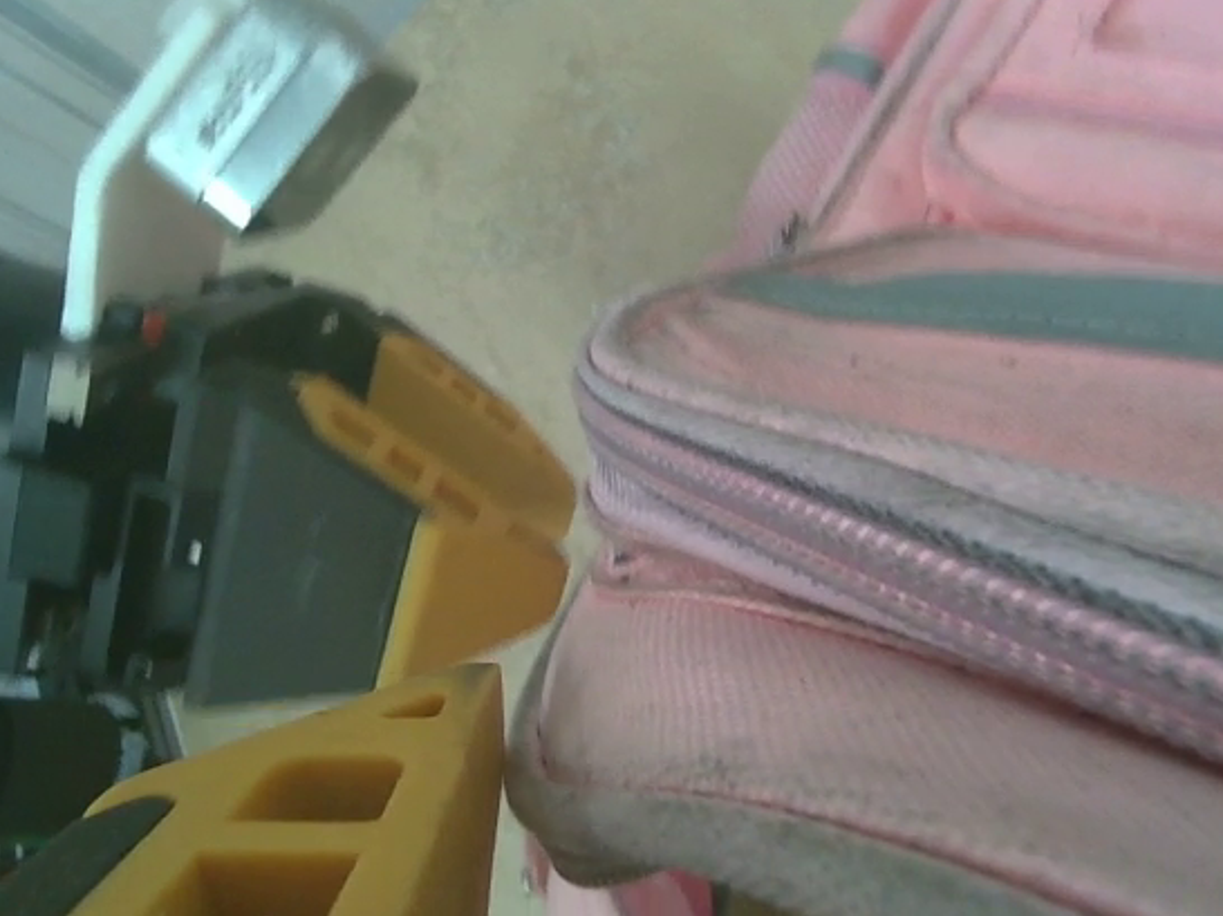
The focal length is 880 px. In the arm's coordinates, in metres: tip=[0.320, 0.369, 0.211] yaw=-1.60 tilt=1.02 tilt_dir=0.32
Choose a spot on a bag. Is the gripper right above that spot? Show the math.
Bag: pixel (939, 632)
Where the gripper would land: (610, 700)
Error right in the image ≈ 0.034 m
Error up in the image ≈ 0.004 m
Image right, in the arm's axes = (cos(yaw), sin(yaw)) = (cos(-1.60), sin(-1.60)) = (-0.029, -1.000)
Image up, in the arm's axes = (-sin(yaw), cos(yaw)) = (1.000, -0.029)
Move = error right × image right + error up × image up = 0.034 × (-0.029, -1.000) + 0.004 × (1.000, -0.029) = (0.003, -0.034) m
Target = tip + move = (0.320, 0.369) + (0.003, -0.034) = (0.323, 0.335) m
Distance to move = √(0.003² + (-0.034)²) = 0.034 m
Lined up (within 0.02 m)? 0.034 ≥ 0.02, so no
